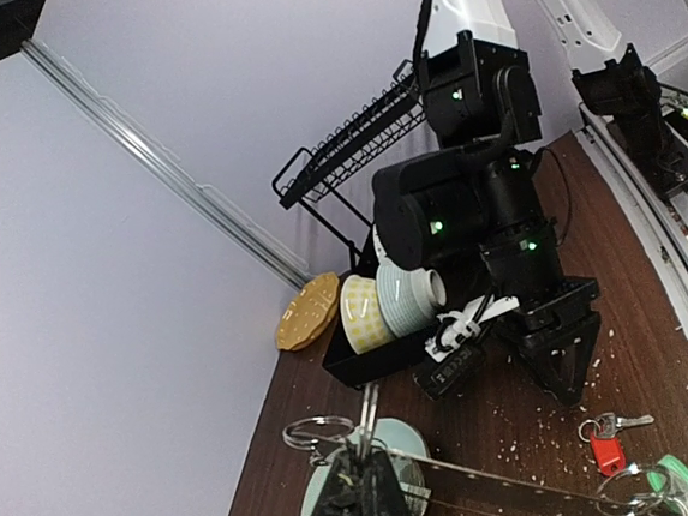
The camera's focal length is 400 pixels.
Taking the spot at (390, 426) as the reference, how far behind it is the spot at (198, 117) in depth? 317 millimetres
Distance from the spot at (131, 457) to the spot at (198, 117)? 648 millimetres
Looking at this photo, is the spot at (513, 255) farther from the camera than the spot at (364, 491)? (yes/no) yes
What's the length of the vector from the spot at (76, 455) to the spot at (364, 491)? 629 millimetres
How far would I have to move to get from the spot at (390, 426) to the spot at (513, 255) in a straight line? 272 millimetres
How much distance separates the camera from the spot at (131, 457)? 534 millimetres
The spot at (76, 455) and the spot at (500, 459): which of them is farther from the lens? the spot at (76, 455)
